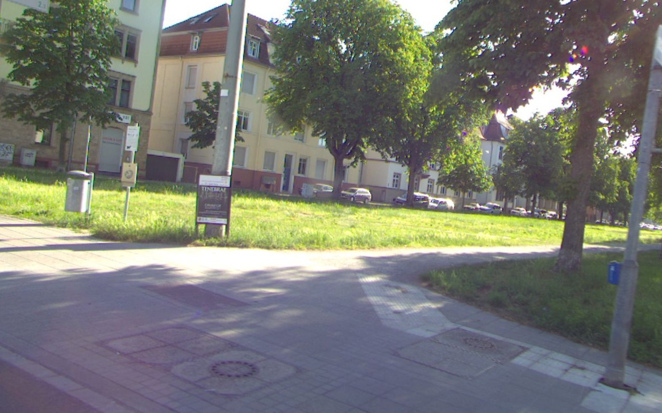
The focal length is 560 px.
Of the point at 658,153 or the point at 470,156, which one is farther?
the point at 470,156

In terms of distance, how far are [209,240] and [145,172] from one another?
122ft

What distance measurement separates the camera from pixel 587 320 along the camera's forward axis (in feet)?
22.4

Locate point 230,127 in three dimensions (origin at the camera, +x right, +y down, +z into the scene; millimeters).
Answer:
(-1831, -1413, 10646)

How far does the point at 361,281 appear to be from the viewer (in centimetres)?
866

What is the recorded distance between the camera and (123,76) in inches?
1710

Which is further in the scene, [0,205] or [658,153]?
[0,205]

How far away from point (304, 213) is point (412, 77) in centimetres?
1816

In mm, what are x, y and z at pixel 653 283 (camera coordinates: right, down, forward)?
(7124, 1651, 11766)

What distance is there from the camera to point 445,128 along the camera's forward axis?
43.4 metres

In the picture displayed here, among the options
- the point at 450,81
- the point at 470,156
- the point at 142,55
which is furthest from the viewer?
the point at 470,156

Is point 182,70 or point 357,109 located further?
point 182,70

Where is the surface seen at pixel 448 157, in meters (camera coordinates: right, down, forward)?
(10.69, -4.21, 49.74)

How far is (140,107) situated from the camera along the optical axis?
1762 inches

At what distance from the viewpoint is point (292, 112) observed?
4010cm

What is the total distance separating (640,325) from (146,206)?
46.0 feet

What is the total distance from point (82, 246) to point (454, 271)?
6.19m

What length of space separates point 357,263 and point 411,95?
28920 millimetres

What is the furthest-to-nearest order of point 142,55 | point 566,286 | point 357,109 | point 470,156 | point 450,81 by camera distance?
1. point 470,156
2. point 142,55
3. point 357,109
4. point 450,81
5. point 566,286

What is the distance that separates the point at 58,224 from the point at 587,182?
10.3 m

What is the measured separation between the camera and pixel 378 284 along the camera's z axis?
8.51 m

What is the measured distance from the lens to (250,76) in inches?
2066

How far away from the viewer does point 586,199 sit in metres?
11.2
